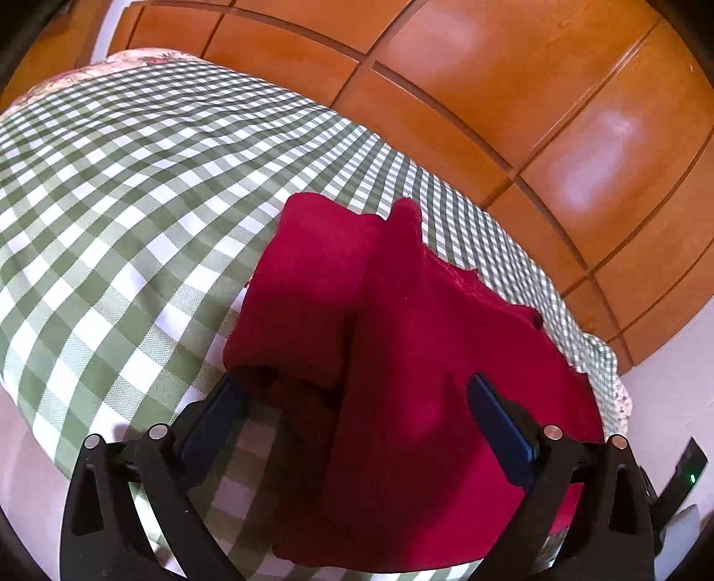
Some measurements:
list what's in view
folded garment, checked cloth, panelled headboard, gripper fingers, part of a wall
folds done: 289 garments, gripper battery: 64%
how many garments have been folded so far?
289 garments
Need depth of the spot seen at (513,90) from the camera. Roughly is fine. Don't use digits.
Thirty-six centimetres.
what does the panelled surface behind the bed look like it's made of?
It looks like polished wood, or something finished to look like it.
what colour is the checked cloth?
The checked cloth is green and white.
